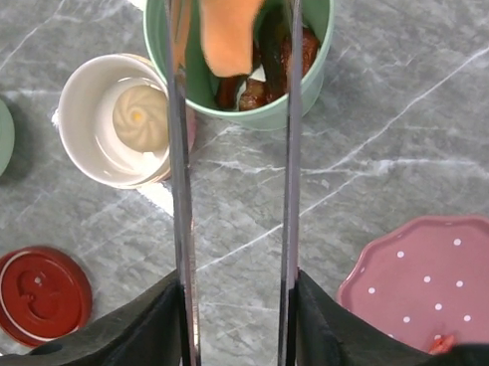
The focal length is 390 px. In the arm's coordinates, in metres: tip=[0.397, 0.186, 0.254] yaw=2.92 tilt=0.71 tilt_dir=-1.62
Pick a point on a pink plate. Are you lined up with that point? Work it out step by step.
Pink plate: at (460, 278)
Where the gripper would land if lowered straight down: (285, 204)
Gap right in the image ≈ 0.166 m
Gap up in the image ≈ -0.067 m
Image right, in the arm's axes = (cos(yaw), sin(yaw)) = (cos(2.92), sin(2.92)) = (-0.976, 0.220)
Image up, in the arm's axes = (-sin(yaw), cos(yaw)) = (-0.220, -0.976)
Move = gap right × image right + gap up × image up = 0.166 × (-0.976, 0.220) + (-0.067) × (-0.220, -0.976) = (-0.147, 0.102) m
Goal = tip + move = (0.397, 0.186) + (-0.147, 0.102) = (0.250, 0.288) m
Length of the move = √((-0.147)² + 0.102²) = 0.179 m
Lined up (within 0.02 m)? 0.179 ≥ 0.02, so no
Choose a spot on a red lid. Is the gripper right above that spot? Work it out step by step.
Red lid: at (38, 290)
Where the gripper would land if lowered straight down: (285, 204)
Gap right in the image ≈ -0.276 m
Gap up in the image ≈ -0.101 m
Image right, in the arm's axes = (cos(yaw), sin(yaw)) = (cos(2.92), sin(2.92)) = (-0.976, 0.220)
Image up, in the arm's axes = (-sin(yaw), cos(yaw)) = (-0.220, -0.976)
Move = gap right × image right + gap up × image up = -0.276 × (-0.976, 0.220) + (-0.101) × (-0.220, -0.976) = (0.292, 0.038) m
Goal = tip + move = (0.397, 0.186) + (0.292, 0.038) = (0.689, 0.224) m
Length of the move = √(0.292² + 0.038²) = 0.294 m
Lined up (within 0.02 m)? 0.294 ≥ 0.02, so no
